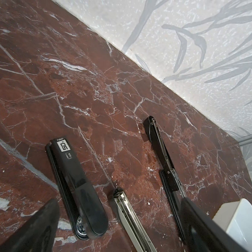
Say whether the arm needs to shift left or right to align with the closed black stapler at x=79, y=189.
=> Left.
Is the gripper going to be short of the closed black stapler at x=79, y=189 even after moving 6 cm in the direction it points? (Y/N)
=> Y.
